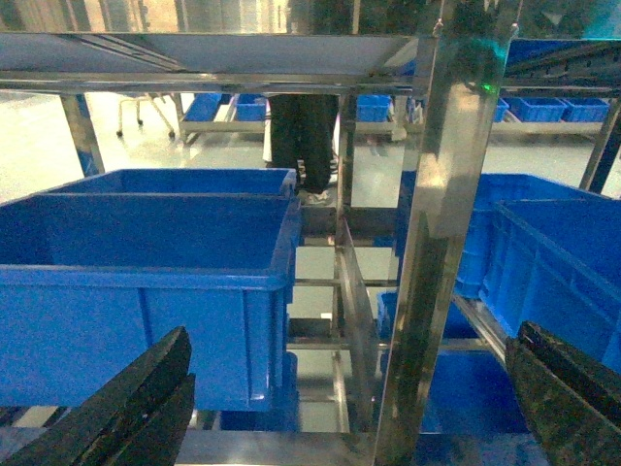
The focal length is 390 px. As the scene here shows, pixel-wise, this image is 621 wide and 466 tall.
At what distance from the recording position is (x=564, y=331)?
1.415 ft

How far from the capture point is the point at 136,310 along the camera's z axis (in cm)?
37.6

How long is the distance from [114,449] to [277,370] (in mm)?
375

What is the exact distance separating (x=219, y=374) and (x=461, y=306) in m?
0.456

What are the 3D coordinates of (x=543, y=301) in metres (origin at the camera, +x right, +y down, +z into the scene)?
(0.269, 0.071, 0.471)

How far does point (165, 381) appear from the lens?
85 millimetres

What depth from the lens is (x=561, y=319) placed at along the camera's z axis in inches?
17.20

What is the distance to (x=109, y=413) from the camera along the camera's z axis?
0.069m

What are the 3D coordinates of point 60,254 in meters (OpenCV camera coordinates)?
(-0.468, 0.022, 0.705)

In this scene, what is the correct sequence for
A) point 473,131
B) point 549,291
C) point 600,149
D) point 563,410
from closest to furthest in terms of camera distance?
1. point 563,410
2. point 473,131
3. point 549,291
4. point 600,149

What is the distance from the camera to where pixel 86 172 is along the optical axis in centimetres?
98.9

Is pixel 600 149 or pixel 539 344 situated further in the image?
pixel 600 149

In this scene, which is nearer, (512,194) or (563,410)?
(563,410)

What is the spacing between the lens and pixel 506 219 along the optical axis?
1.843ft

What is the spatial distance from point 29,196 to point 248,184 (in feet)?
1.458

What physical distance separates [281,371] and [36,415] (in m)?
0.304

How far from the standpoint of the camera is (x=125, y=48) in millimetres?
315
